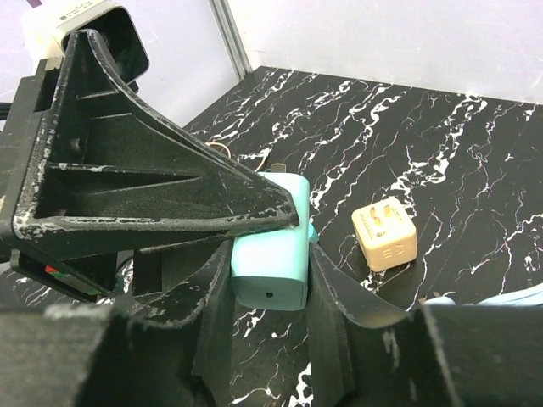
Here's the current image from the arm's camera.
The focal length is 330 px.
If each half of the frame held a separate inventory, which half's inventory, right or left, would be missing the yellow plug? Left
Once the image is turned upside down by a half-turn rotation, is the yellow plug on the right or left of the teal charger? Left
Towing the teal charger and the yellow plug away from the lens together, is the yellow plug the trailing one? No
